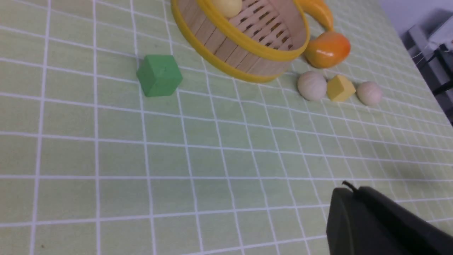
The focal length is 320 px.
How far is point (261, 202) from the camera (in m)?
0.389
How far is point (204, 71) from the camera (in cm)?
44.7
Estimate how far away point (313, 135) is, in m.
0.518
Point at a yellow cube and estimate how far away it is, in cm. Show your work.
Location: (340, 87)
Endpoints: (329, 97), (349, 80)
Size in the image = √((349 − 329)² + (97 − 80)²) = 26 px
True size ≈ 4.6 cm
Depth = focal length × true size ÷ size in the image = 320 × 4.6 ÷ 26 = 56.6 cm
